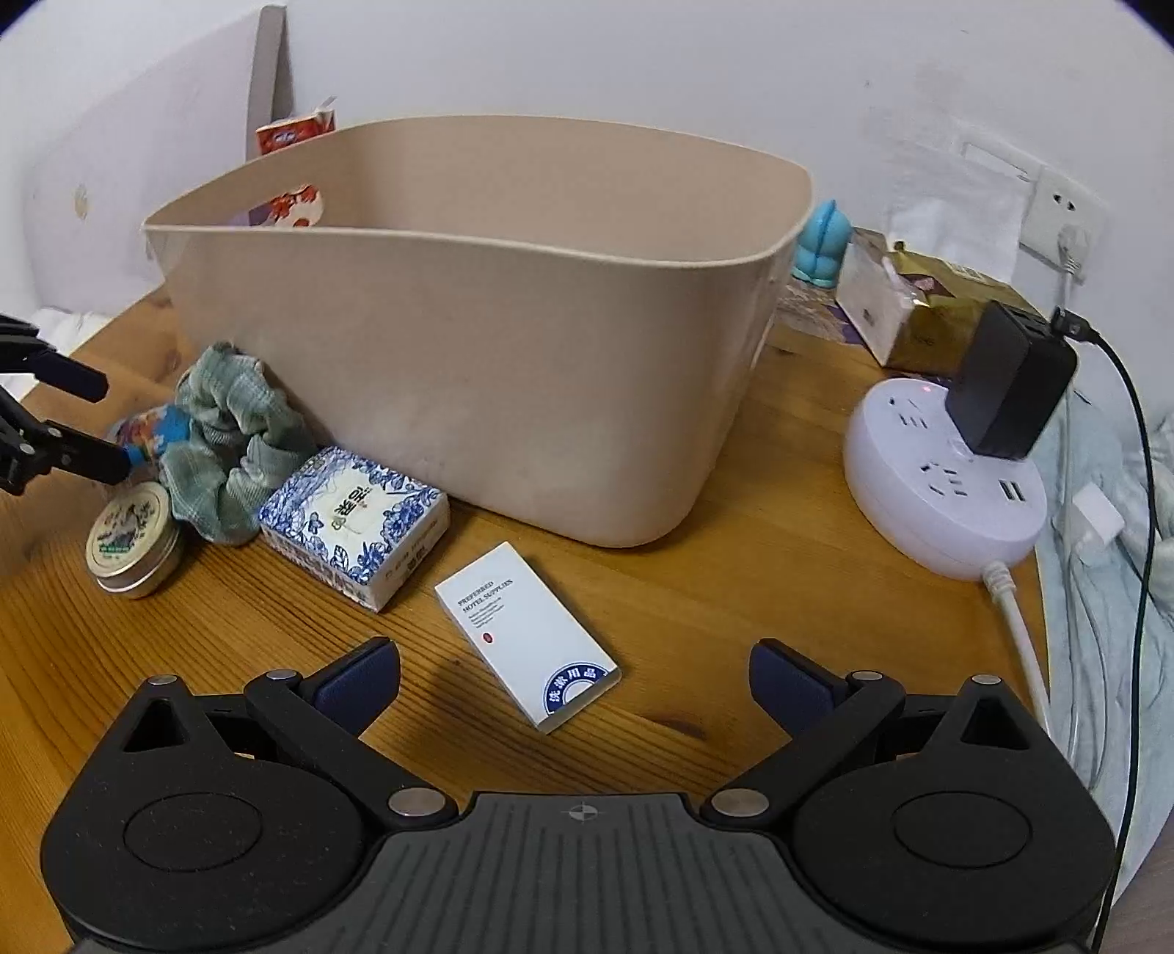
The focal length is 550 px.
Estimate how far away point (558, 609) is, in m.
0.168
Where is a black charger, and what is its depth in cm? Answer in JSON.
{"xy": [1013, 381], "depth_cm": 17.2}
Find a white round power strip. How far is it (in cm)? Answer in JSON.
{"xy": [946, 483], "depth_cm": 19.2}
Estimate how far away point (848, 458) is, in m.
0.227
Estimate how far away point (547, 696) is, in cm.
15.0
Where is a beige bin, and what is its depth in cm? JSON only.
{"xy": [477, 368], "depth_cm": 15.1}
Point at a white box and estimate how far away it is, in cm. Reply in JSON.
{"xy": [525, 635], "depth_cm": 16.2}
